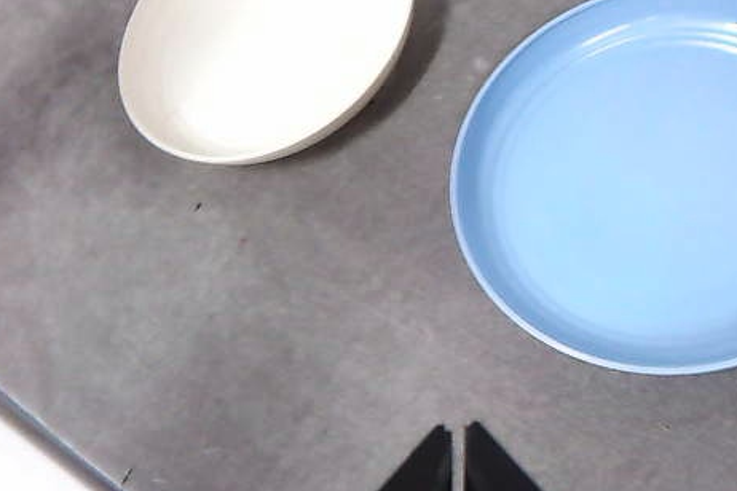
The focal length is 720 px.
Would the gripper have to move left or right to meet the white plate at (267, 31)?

Left

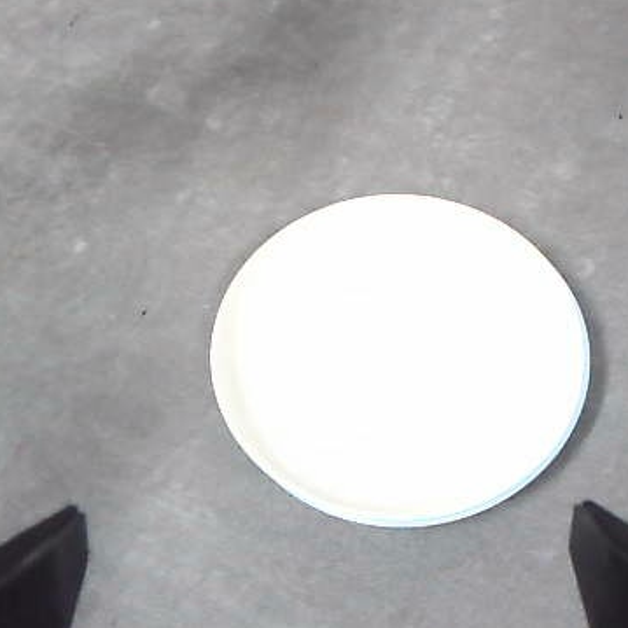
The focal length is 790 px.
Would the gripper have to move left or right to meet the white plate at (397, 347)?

Right

